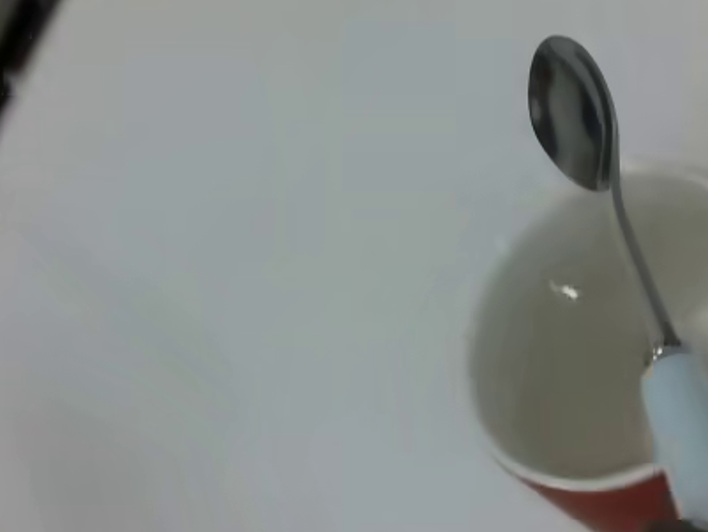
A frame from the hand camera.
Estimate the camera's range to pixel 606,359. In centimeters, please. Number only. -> 27.6
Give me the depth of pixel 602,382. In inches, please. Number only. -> 10.9
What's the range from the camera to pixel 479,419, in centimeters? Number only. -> 25.2
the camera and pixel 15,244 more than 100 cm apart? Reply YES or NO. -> NO
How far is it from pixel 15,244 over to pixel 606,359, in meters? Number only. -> 0.511
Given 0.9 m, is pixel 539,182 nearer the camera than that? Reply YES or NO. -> YES
